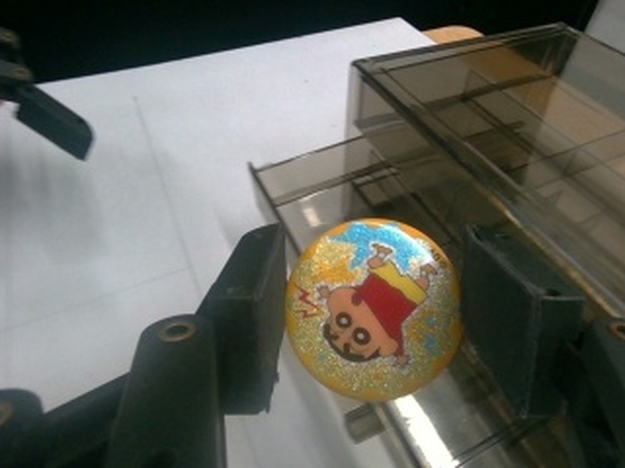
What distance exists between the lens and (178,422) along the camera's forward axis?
0.167ft

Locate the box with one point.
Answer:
(551, 137)

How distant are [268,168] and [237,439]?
0.395 ft

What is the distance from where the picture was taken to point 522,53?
8.33 inches

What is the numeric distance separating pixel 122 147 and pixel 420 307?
29.4 cm

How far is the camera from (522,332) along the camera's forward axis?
0.229 ft

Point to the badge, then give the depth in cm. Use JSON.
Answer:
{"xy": [374, 305], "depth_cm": 8.4}

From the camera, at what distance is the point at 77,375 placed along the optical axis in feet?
0.669

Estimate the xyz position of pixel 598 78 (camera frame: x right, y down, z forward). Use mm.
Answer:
(142, -77, 202)

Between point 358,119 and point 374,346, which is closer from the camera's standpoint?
point 374,346

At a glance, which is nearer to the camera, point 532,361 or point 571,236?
point 532,361

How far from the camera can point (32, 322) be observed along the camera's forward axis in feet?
0.732

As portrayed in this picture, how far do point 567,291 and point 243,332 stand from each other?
0.179 feet

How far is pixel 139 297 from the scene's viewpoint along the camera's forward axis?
0.232 meters

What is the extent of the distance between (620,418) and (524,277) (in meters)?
0.025

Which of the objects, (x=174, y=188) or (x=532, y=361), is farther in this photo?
(x=174, y=188)

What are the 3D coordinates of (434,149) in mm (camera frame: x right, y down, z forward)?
(45, -31, 153)

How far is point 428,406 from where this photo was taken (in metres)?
0.187

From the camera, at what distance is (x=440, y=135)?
0.151 metres
